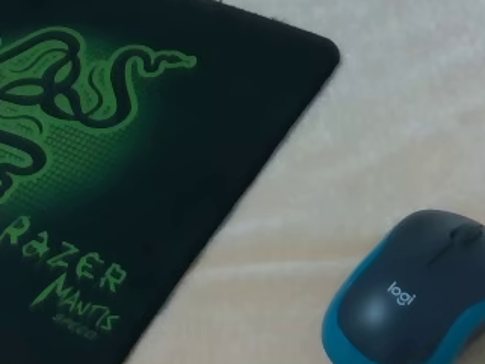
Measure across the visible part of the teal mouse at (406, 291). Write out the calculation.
Actual size ≈ 5.4 cm
Endpoints: (367, 255), (466, 346)
Apparent size = √((466 - 367)² + (346 - 255)²) = 134 px
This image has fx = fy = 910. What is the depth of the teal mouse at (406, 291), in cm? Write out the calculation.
Distance = focal length × actual size / apparent size = 910 × 5.4 / 134 = 36.7 cm
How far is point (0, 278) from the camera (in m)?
0.44
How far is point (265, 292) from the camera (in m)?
0.42
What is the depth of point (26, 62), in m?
0.55
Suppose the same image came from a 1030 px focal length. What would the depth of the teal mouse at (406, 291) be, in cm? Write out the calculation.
Distance = focal length × actual size / apparent size = 1030 × 5.4 / 134 = 41.5 cm
